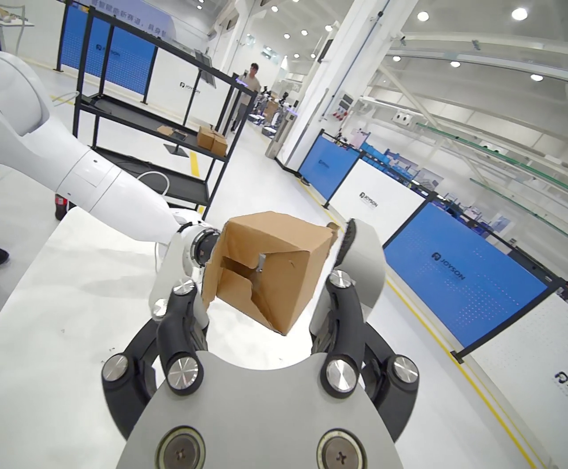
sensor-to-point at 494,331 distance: 1.82 meters
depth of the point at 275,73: 4.64 meters
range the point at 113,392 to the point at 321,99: 3.86 meters
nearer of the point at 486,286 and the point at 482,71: the point at 486,286
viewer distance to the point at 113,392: 0.06 meters
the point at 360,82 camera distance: 3.05 meters
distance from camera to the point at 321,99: 3.22 meters
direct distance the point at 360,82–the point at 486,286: 3.06 meters
